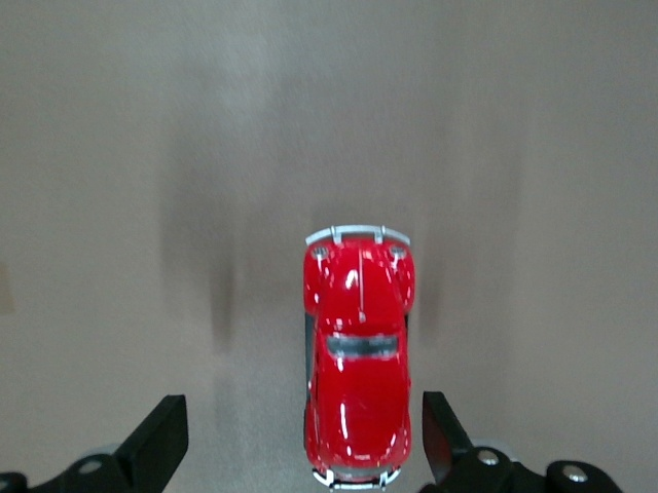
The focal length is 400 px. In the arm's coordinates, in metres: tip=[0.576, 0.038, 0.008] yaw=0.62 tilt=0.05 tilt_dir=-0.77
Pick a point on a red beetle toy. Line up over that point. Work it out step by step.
Red beetle toy: pixel (359, 370)
Going straight down, the gripper lands at: (307, 401)
Gap right in the picture ≈ 0.020 m
Gap up in the picture ≈ 0.020 m
Picture right, in the arm's axes = (cos(yaw), sin(yaw)) = (cos(0.62), sin(0.62)) = (0.814, 0.581)
Picture up, in the arm's axes = (-sin(yaw), cos(yaw)) = (-0.581, 0.814)
Move = gap right × picture right + gap up × picture up = 0.020 × (0.814, 0.581) + 0.020 × (-0.581, 0.814) = (0.005, 0.028) m
Target = tip + move = (0.576, 0.038) + (0.005, 0.028) = (0.581, 0.066) m
Distance to move = √(0.005² + 0.028²) = 0.028 m
Lined up before the move (within 0.02 m)? 0.028 ≥ 0.02, so no
